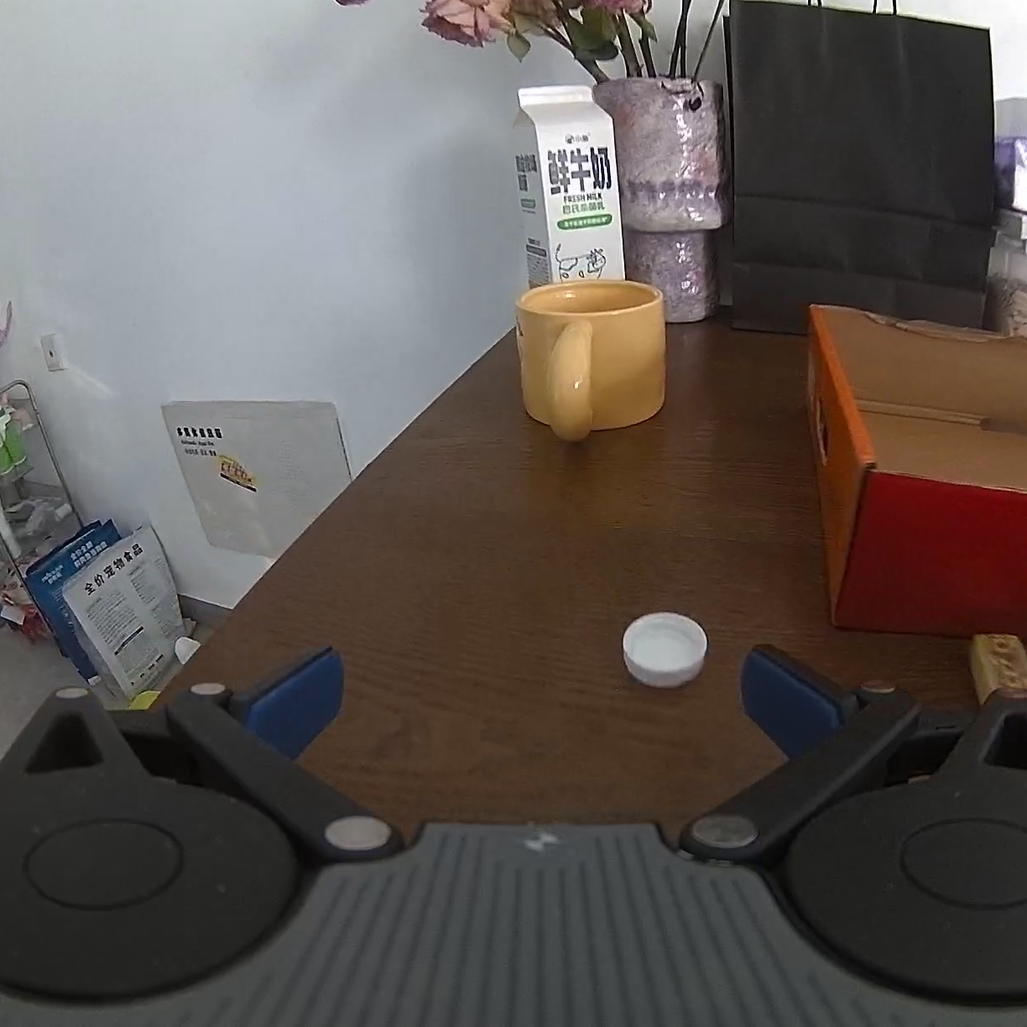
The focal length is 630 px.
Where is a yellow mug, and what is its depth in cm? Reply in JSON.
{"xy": [591, 339], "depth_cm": 35.1}
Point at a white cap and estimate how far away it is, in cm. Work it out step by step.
Position in the image: (661, 646)
Opposite edges: (623, 649), (706, 649)
Size in the image = 706 - 623 = 83 px
True size ≈ 2.9 cm
Distance = focal length * true size / size in the image = 630 * 2.9 / 83 = 22.0 cm
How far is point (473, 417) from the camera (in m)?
0.423
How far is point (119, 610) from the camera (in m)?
1.133
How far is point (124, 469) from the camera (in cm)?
115.9
